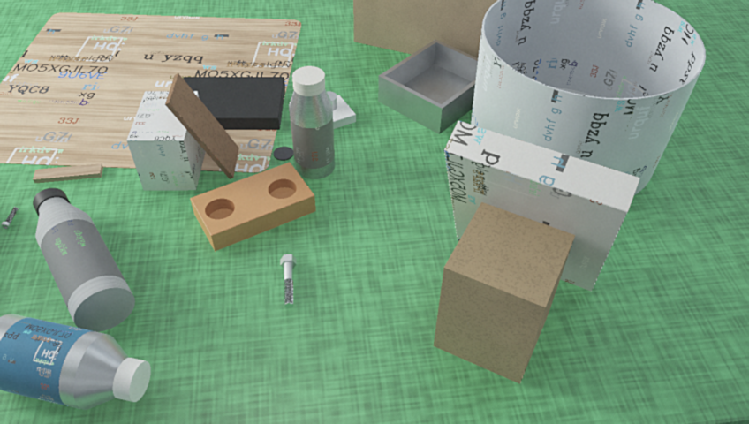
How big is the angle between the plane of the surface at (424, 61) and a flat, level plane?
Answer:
roughly 90 deg
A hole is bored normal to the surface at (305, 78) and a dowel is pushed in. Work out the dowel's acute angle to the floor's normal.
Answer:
roughly 0 deg
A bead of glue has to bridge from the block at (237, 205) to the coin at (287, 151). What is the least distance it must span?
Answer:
roughly 3 cm
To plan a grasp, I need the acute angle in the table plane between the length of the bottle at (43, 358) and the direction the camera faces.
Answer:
roughly 78 deg
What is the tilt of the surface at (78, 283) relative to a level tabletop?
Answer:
roughly 22 deg
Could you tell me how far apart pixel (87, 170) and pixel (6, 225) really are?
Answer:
roughly 9 cm
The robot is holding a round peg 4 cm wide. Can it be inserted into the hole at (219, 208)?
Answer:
no
